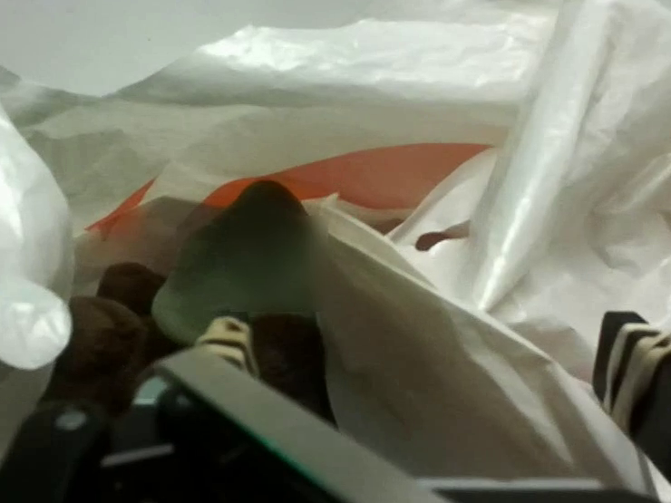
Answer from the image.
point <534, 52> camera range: 19.3 centimeters
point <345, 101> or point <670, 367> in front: point <670, 367>
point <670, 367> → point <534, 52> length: 9.8 centimeters
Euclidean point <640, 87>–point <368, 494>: 15.1 centimeters
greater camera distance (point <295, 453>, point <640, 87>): point <640, 87>
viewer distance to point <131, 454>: 10.6 centimeters
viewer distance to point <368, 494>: 8.3 centimeters
